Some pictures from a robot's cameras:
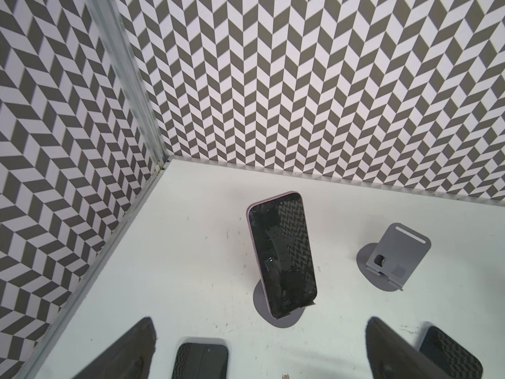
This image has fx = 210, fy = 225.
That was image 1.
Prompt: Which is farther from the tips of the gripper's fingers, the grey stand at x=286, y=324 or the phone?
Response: the grey stand

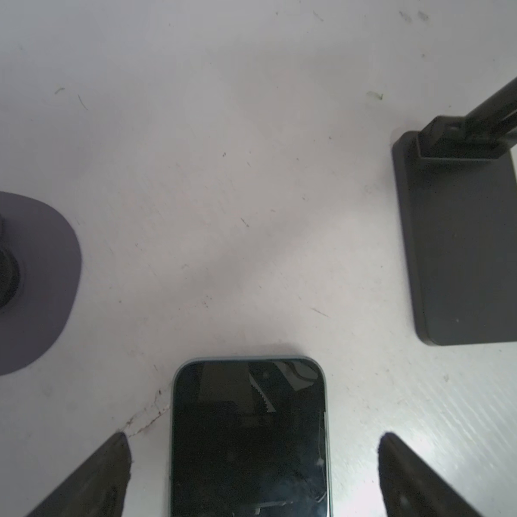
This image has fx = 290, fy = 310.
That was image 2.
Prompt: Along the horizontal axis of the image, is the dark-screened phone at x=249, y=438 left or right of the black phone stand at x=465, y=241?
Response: left

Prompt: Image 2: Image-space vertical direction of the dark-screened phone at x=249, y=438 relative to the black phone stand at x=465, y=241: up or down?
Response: down

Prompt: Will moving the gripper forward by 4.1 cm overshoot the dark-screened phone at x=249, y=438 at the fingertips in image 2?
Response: yep

